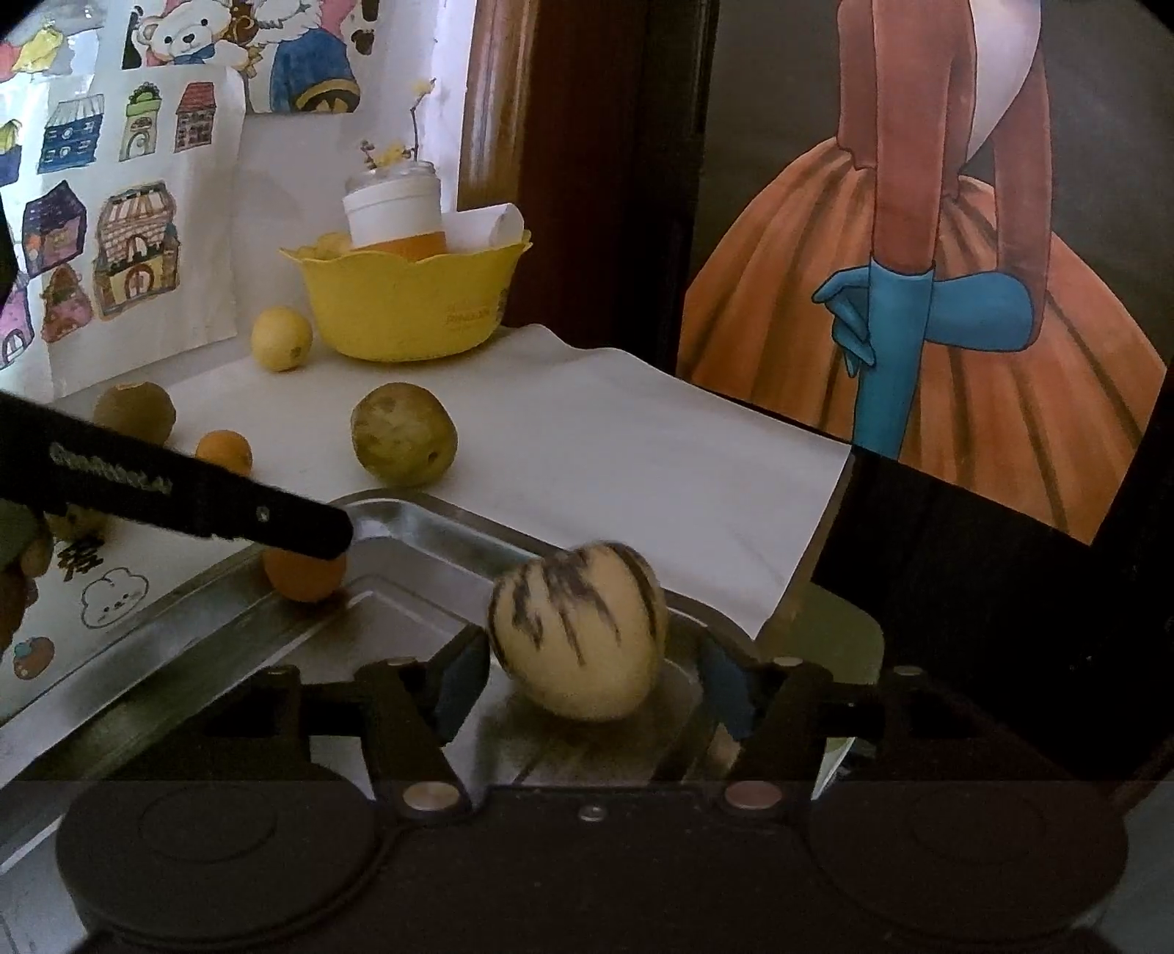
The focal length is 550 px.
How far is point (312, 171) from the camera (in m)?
0.396
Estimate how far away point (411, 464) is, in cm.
25.3
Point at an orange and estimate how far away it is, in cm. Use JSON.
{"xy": [299, 577], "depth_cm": 18.5}
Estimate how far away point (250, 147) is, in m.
0.333
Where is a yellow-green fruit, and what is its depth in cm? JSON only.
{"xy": [401, 432], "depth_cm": 24.9}
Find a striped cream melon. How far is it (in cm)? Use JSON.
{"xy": [577, 621], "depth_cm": 12.9}
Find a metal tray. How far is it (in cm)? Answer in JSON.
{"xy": [425, 564], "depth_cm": 22.5}
